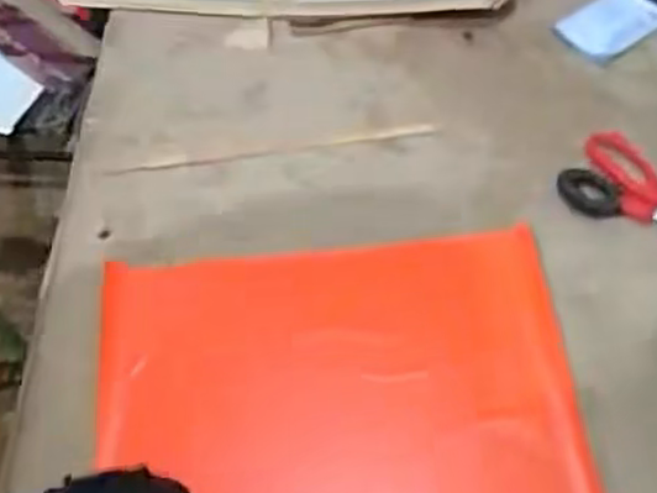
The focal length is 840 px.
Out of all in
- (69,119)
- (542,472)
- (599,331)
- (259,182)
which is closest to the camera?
(542,472)

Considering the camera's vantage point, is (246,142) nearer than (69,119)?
Yes

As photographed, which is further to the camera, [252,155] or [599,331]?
[252,155]

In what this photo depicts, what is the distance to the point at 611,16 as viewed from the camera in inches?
33.01

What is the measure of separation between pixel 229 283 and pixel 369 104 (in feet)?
0.728

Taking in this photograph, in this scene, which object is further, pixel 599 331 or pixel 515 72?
pixel 515 72

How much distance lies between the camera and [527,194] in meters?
0.708

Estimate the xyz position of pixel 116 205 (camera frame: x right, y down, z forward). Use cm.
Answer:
(-17.2, -3.5, 71.9)

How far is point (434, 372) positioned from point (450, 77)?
0.306 metres

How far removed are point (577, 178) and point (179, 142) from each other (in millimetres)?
351

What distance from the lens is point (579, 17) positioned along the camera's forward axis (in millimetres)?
837

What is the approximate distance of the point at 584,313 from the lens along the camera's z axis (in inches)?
26.26

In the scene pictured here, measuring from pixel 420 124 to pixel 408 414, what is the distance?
0.904ft

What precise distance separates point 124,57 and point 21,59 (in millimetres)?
561

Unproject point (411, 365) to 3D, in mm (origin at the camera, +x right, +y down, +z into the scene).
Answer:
(63, 88, 632)

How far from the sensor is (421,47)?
0.822 meters

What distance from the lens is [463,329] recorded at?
2.114 feet

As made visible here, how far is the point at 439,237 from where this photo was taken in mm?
695

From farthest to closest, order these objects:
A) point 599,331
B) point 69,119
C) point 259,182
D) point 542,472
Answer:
point 69,119 > point 259,182 > point 599,331 > point 542,472

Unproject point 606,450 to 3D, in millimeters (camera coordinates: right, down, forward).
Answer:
(207, 152, 618)

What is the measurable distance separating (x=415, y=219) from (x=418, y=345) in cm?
11.8

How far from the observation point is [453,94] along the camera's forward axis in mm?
780

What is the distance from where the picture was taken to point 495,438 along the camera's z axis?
1.981 feet
